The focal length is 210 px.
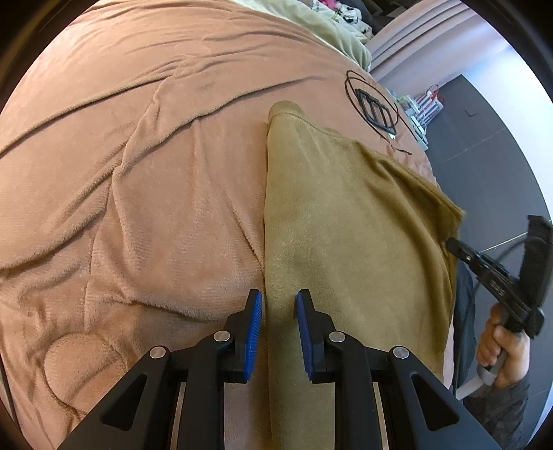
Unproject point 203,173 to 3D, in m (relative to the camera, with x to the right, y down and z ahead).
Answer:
(-0.050, -0.045, 0.135)

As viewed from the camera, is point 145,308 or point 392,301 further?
point 392,301

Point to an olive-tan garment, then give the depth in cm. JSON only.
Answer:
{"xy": [346, 225], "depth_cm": 17.7}

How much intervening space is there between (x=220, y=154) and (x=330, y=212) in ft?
0.323

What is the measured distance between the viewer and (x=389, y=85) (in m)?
1.073

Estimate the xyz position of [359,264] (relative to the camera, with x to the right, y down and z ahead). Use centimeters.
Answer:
(7.0, 2.1, 17.1)

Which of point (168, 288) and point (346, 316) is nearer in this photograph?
point (168, 288)

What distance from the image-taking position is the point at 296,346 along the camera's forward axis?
114mm

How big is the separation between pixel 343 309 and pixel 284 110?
18.7cm

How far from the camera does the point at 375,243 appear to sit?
193 millimetres

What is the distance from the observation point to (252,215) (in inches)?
5.64

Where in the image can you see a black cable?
(375, 104)

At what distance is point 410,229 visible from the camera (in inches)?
8.84

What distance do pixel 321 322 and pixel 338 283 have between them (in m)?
0.070

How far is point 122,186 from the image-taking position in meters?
0.099

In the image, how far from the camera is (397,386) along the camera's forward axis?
0.048m

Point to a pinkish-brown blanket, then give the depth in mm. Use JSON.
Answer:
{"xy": [138, 194], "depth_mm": 105}

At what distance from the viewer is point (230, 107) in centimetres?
17.3

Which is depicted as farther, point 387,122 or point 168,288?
point 387,122

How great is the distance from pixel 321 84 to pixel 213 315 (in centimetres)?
40.8
